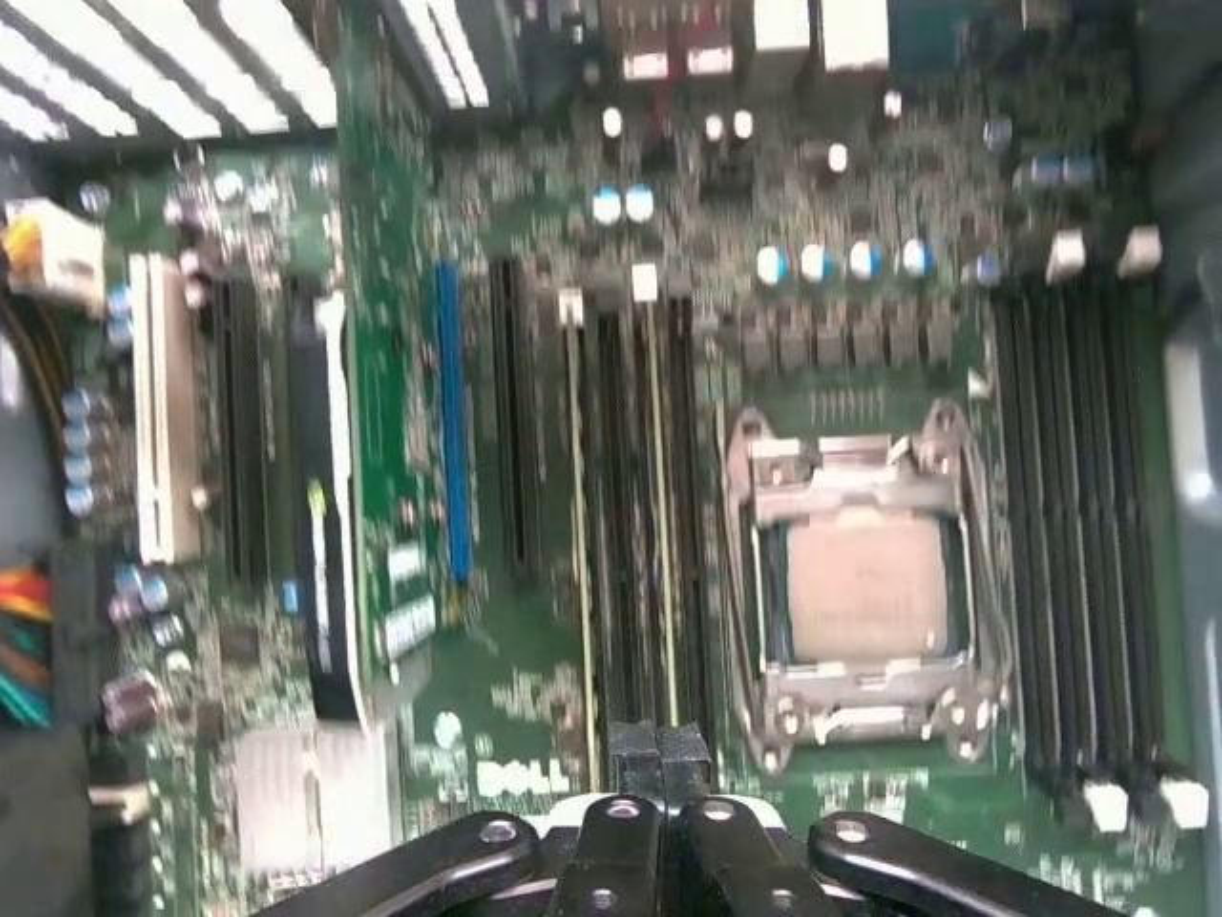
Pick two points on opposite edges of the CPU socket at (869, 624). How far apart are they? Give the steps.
Physical size ≈ 8.6 cm
Edges: (858, 435), (876, 739)
Size in pixels = √((876 - 858)² + (739 - 435)²) = 305 px
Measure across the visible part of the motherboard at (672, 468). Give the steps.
Physical size ≈ 29.3 cm
Edges: (139, 480), (1166, 458)
Size in pixels = √((1166 - 139)² + (480 - 458)²) = 1027 px
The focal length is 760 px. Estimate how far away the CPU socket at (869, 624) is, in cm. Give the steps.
Depth = focal length × physical size / size in pixels = 760 × 8.6 / 305 = 21.4 cm
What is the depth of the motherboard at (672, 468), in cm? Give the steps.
Depth = focal length × physical size / size in pixels = 760 × 29.3 / 1027 = 21.7 cm
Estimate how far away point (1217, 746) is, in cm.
20.6
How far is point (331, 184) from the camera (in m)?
0.227
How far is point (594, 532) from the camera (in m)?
0.219
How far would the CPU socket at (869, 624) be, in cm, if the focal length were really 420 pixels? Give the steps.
Depth = focal length × physical size / size in pixels = 420 × 8.6 / 305 = 11.8 cm
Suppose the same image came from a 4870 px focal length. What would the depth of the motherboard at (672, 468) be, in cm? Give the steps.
Depth = focal length × physical size / size in pixels = 4870 × 29.3 / 1027 = 138.9 cm
